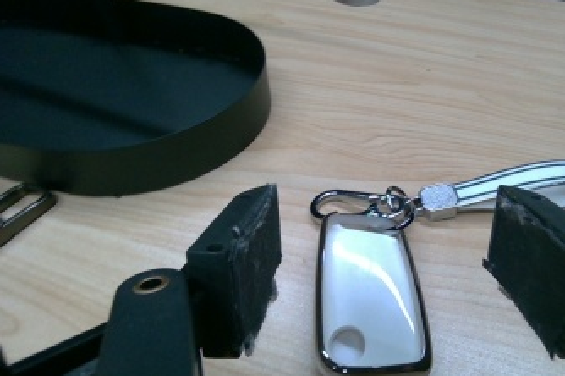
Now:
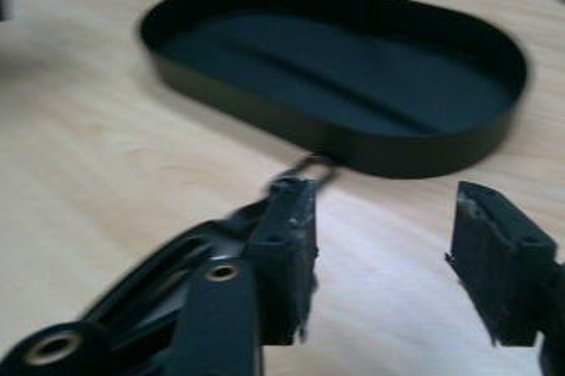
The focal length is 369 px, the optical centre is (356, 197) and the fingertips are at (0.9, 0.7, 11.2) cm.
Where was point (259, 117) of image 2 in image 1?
out of view
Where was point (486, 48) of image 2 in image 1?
[242, 47]
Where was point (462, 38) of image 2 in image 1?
[221, 39]
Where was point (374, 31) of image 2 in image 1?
[133, 40]
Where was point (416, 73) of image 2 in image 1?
[175, 80]
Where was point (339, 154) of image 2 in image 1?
[54, 180]
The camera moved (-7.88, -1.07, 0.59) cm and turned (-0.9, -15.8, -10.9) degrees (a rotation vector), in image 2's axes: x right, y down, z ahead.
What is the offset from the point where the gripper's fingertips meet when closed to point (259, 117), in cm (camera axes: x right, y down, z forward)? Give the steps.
Match in image 1: out of view, so can't triangulate
Estimated depth ≈ 22.1 cm
Right of the camera = (x - centre x) × depth / focal length = (259 - 356) × 22.1 / 369 = -5.8 cm
Down from the camera = (y - centre y) × depth / focal length = (117 - 197) × 22.1 / 369 = -4.8 cm
From the fingertips = (right, down, depth) - fingertips = (-5.8, -4.8, 22.1) - (0.9, 0.7, 11.2) = (-6.7, -5.5, 10.9) cm
Would closing now pinch that exact spot? no
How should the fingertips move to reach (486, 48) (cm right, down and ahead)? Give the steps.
Match in image 1: (242, 47)
Lens distortion: small
With the camera's turn undone = (242, 47) rotated by (0.9, 15.8, 10.9) degrees = (376, 37)
Shift in x = 376 - 486 = -110 px
Pixels from centre = 376 - 356 = 20 px
Depth = (focal length × move right - pixels from centre × move ahead) / shift = (369 × (-7.88) - 20 × 0.59) / (-110) = (-2907.72 - 11.8) / (-110) = -2919.52 / (-110) = 26.5 cm
Right of the camera = (x - centre x) × depth / focal length = (486 - 356) × 26.5 / 369 = 9.3 cm
Down from the camera = (y - centre y) × depth / focal length = (48 - 197) × 26.5 / 369 = -10.7 cm
From the fingertips = (right, down, depth) - fingertips = (9.3, -10.7, 26.5) - (0.9, 0.7, 11.2) = (8.4, -11.4, 15.3) cm
Would closing now pinch that exact spot? no
